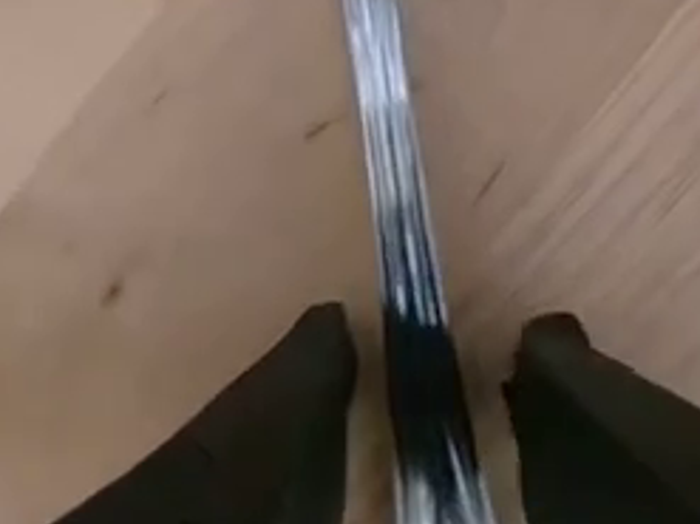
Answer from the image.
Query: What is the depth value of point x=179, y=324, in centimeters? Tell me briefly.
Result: Point x=179, y=324 sits about 7.5 cm away.
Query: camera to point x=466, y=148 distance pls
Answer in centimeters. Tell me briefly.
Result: It's about 7.2 cm away.
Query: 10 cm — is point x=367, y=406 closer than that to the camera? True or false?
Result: True
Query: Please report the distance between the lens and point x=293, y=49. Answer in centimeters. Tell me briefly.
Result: Roughly 7.3 cm.
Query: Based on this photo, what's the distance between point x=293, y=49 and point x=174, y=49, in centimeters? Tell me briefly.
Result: My estimate is 1.0 cm.
